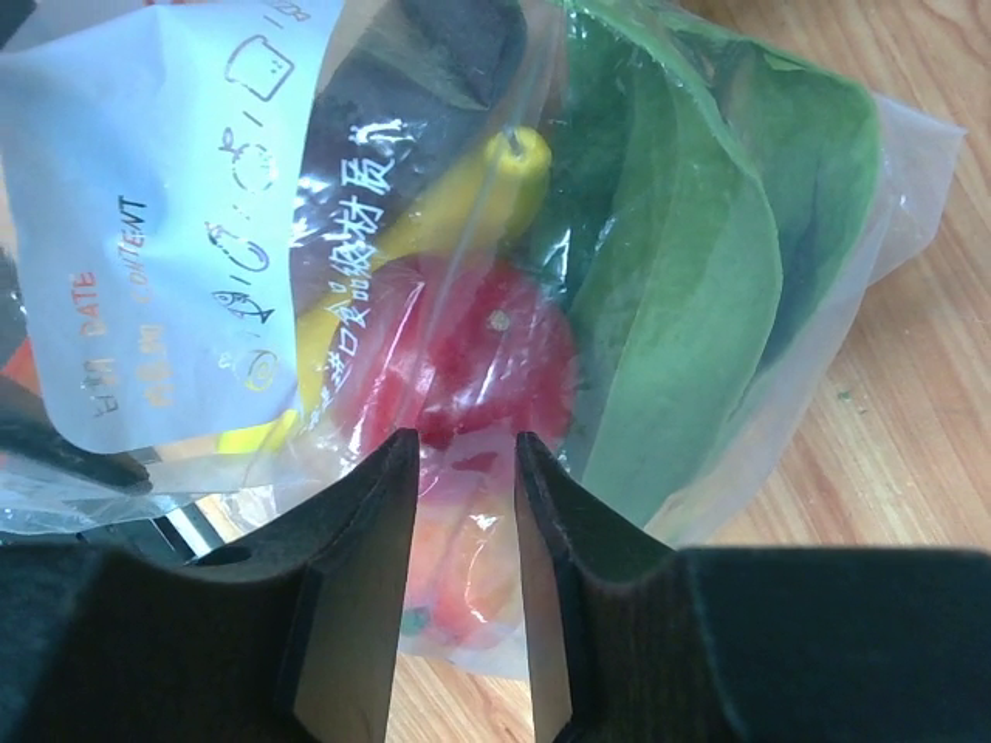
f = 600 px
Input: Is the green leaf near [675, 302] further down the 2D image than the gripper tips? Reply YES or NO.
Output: NO.
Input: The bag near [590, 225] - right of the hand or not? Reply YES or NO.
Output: YES.
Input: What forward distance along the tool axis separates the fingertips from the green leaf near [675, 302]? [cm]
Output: 3.1cm.
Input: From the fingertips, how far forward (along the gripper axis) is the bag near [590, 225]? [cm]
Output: 5.0cm.
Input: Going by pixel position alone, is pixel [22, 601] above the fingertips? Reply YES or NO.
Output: NO.
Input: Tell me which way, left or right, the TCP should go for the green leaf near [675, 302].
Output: Right.
